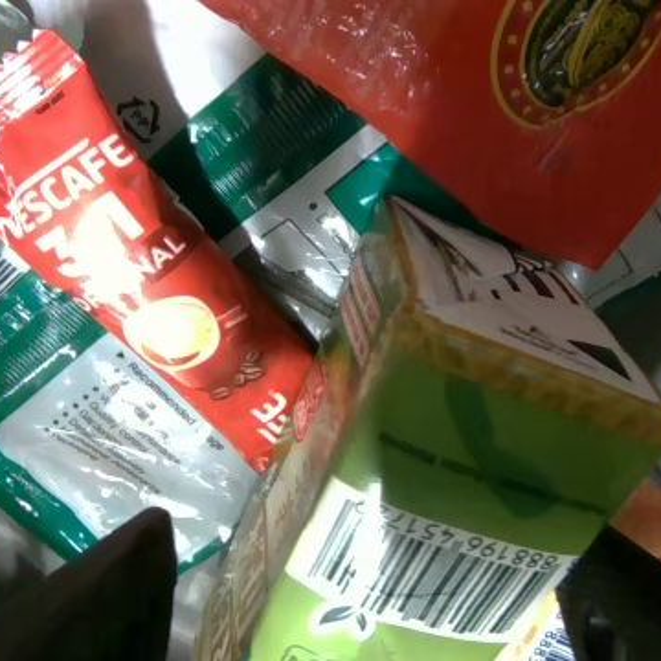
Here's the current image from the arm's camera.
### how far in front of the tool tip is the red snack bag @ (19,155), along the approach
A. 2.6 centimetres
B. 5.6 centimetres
A

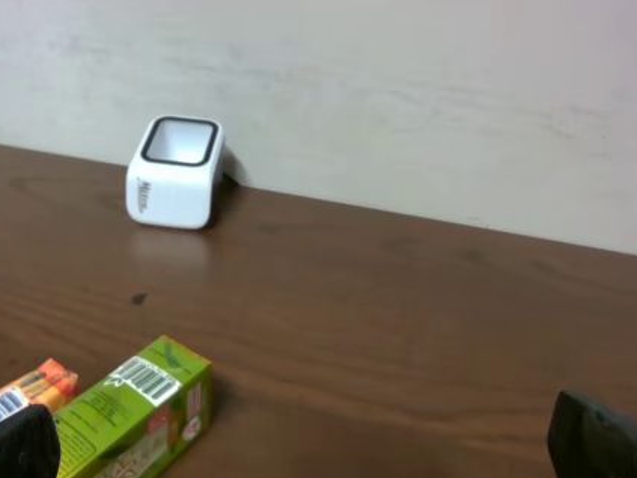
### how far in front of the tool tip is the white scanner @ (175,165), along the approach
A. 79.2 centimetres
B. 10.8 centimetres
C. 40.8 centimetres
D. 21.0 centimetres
C

